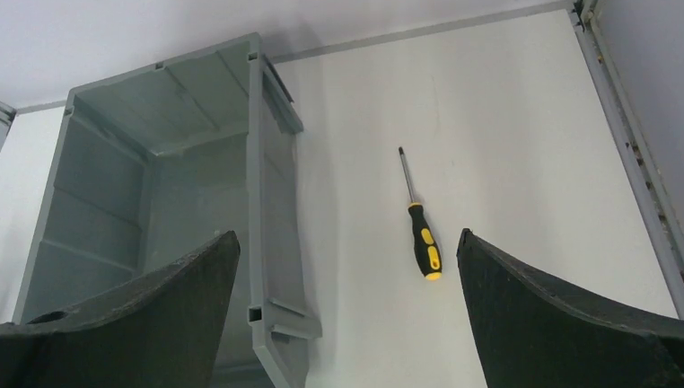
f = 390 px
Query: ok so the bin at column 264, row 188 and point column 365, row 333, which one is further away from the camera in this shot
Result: Point column 365, row 333.
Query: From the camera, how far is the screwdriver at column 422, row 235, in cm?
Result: 47.9 centimeters.
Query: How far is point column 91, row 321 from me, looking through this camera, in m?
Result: 0.070 meters.
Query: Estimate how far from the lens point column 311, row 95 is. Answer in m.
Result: 0.658 meters.
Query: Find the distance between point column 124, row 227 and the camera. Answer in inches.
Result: 22.9 inches.
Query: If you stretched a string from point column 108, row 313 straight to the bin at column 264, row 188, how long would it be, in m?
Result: 0.339 meters.
